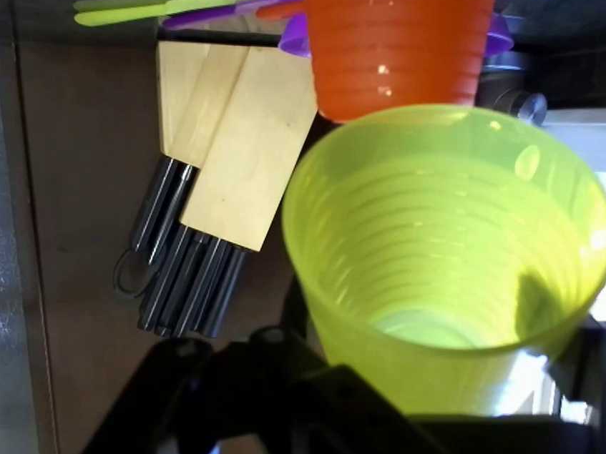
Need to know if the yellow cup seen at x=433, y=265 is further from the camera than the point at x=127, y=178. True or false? false
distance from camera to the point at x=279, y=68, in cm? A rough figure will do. The point at x=279, y=68 sits about 56 centimeters away.
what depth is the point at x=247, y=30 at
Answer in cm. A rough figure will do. Estimated at 50 centimeters.
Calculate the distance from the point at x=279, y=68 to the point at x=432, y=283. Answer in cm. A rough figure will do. The distance is about 42 centimeters.
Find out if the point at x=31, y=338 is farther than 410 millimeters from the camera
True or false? true
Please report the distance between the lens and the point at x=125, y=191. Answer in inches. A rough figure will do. Around 26 inches.
